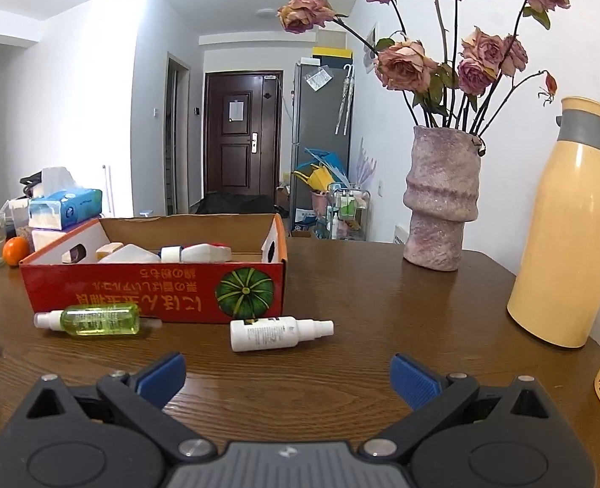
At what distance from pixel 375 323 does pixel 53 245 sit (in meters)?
0.441

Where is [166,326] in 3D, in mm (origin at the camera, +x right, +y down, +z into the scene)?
(-142, 85, 307)

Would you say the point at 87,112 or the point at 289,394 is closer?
the point at 289,394

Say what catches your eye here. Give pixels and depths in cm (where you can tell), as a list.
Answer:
- red cardboard box [152, 291]: 29.7 cm
- yellow thermos [562, 246]
- green spray bottle [93, 320]: 26.2 cm
- white spray bottle [275, 333]: 27.3 cm

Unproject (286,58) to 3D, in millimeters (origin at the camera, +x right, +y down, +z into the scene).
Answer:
(-179, -2791, 4122)

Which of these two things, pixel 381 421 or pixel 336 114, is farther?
pixel 336 114

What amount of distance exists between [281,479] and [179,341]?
10.74 inches

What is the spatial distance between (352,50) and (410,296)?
3.139m

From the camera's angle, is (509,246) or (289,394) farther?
(509,246)

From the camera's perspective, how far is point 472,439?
1.94 inches

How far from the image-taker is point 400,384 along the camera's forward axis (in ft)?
0.376

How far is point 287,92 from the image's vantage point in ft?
14.214

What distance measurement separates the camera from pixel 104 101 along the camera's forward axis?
228.3 centimetres

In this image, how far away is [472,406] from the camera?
2.86 inches

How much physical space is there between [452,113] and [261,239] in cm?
38.0

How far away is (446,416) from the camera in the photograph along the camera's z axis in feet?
0.205

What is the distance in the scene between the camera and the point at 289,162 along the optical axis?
4.650 m

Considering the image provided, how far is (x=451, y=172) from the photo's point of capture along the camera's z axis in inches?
17.82
